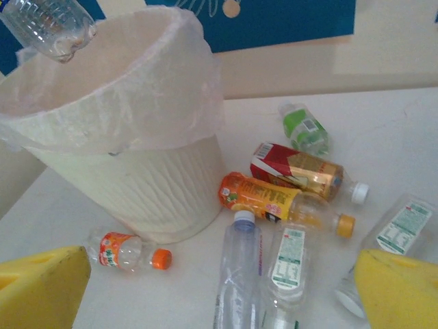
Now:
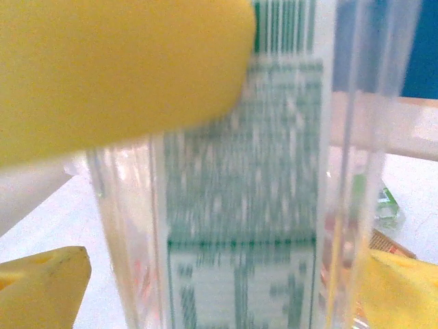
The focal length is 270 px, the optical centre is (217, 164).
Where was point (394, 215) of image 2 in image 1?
[323, 139]
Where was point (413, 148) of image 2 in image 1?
[337, 84]
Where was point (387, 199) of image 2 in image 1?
[316, 128]
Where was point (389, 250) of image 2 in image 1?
[320, 166]
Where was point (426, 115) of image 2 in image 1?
[339, 52]
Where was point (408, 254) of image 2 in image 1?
[336, 166]
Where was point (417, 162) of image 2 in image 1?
[343, 95]
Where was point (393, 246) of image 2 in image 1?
[323, 162]
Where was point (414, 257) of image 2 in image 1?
[341, 167]
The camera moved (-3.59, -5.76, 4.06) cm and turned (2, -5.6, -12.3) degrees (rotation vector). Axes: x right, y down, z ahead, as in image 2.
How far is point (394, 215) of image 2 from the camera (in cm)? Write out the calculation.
Same point in image 1: (323, 139)
Lens distortion: small
With the camera's turn undone = (323, 139) rotated by (-2, 5.6, 12.3) degrees = (356, 175)
Parallax in y = 175 - 215 = -40 px
Pixels from centre = 175 - 164 = 11 px
Depth = (focal length * move down - pixels from centre * move ahead) / parallax = (270 * (-5.76) - 11 * 4.06) / (-40) = (-1555.2 - 44.66) / (-40) = -1599.86 / (-40) = 40.0 cm
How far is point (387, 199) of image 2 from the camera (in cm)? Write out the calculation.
Same point in image 1: (316, 128)
Lens distortion: small
With the camera's turn undone = (316, 128) rotated by (-2, 5.6, 12.3) degrees = (351, 162)
Parallax in y = 162 - 199 = -37 px
Pixels from centre = 162 - 164 = -2 px
Depth = (focal length * move down - pixels from centre * move ahead) / parallax = (270 * (-5.76) - (-2) * 4.06) / (-37) = (-1555.2 - (-8.12)) / (-37) = -1547.08 / (-37) = 41.8 cm
